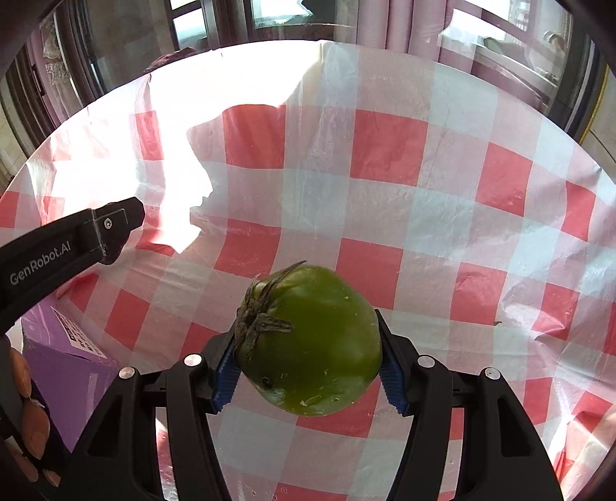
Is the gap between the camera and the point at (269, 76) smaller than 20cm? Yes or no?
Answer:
Yes.
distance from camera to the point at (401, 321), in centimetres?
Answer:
It's about 14.2cm away.
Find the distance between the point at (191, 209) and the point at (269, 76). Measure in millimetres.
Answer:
approx 124mm
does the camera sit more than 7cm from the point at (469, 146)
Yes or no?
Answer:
Yes.
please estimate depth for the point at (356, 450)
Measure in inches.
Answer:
Around 4.0in.
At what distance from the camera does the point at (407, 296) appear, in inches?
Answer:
About 5.9in from the camera.
